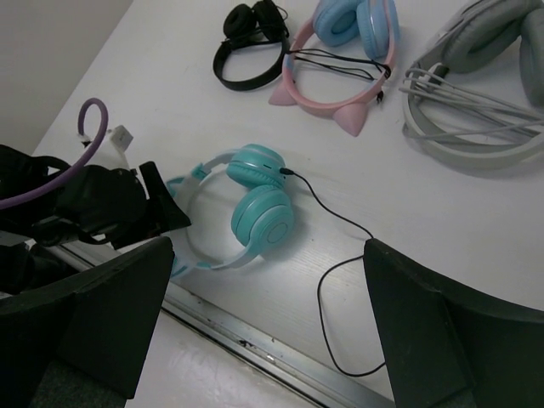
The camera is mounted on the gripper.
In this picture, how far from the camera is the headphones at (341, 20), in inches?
About 20.3 in
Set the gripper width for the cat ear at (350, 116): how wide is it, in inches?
About 1.8 in
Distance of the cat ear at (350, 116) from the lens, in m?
About 0.484 m
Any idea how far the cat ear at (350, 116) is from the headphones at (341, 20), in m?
About 0.162 m
